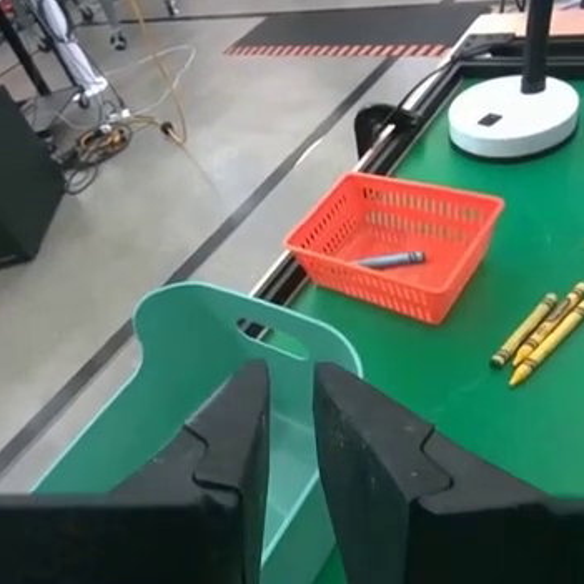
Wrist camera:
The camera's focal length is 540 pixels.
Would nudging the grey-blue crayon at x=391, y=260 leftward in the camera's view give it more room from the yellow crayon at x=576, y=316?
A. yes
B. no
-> A.
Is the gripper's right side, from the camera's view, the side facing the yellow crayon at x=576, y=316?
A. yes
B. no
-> A.
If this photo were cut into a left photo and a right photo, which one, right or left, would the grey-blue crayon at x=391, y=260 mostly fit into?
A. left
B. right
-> B.
